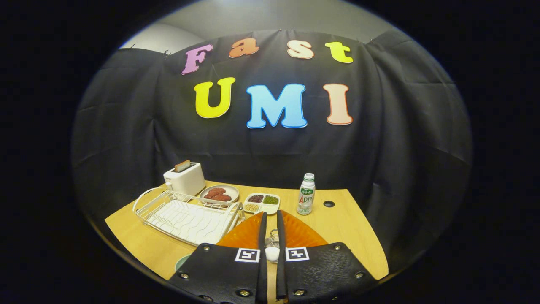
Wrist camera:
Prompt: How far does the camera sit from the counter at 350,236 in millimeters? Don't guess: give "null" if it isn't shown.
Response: 349 millimeters

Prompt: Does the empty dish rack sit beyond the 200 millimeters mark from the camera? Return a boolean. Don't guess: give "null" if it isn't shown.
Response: true

